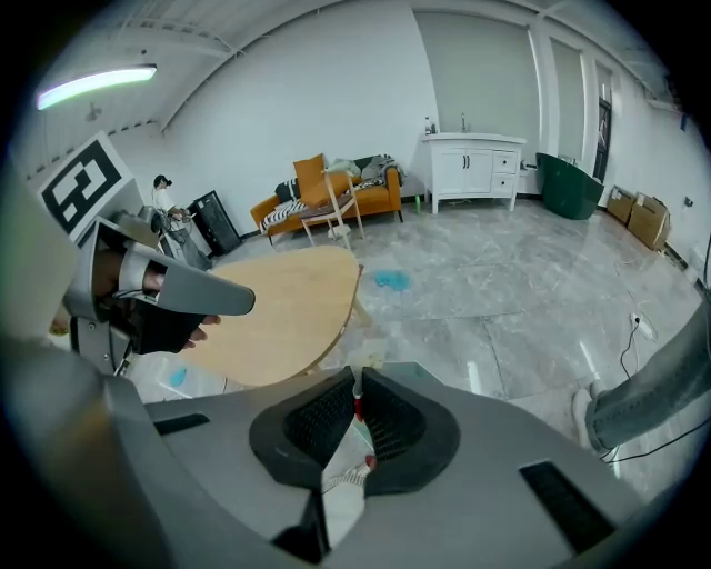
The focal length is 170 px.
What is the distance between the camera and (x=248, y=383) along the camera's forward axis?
0.267m

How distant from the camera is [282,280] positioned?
1.645 ft

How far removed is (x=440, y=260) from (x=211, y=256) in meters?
3.794

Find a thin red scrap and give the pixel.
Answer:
(358,405)

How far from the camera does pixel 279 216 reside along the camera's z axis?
172.2 centimetres

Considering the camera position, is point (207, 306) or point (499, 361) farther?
point (499, 361)

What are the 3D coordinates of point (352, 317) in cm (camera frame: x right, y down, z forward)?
(-3.4, 17.0, 91.3)

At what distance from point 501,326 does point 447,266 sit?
510 mm

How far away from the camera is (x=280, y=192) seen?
205.4 cm

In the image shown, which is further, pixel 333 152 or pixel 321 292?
pixel 333 152

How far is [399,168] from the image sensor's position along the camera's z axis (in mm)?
1330

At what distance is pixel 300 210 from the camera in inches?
64.69

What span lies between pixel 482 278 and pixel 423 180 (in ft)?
5.154

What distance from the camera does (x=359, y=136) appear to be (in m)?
1.552

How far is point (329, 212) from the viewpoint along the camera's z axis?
43.02 inches

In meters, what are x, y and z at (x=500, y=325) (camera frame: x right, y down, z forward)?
(0.682, 0.186, 0.655)

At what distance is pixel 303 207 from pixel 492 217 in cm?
197.9

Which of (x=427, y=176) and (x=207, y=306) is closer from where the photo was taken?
(x=207, y=306)
